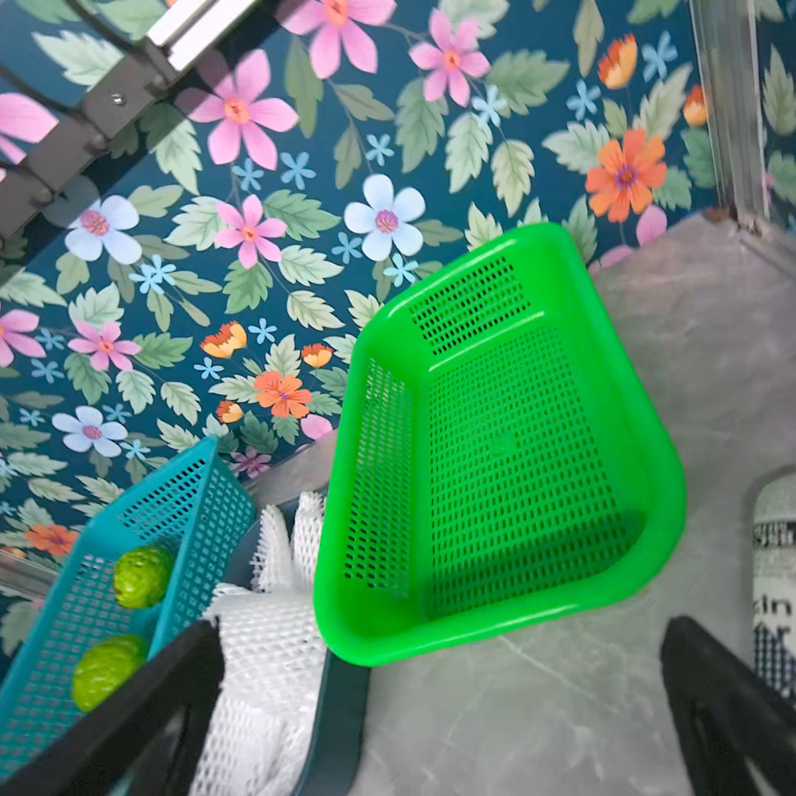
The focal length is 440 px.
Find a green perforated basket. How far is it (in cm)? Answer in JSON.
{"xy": [505, 504], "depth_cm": 40.0}
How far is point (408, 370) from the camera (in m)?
0.55
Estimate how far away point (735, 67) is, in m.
0.40
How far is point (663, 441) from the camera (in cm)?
25.2
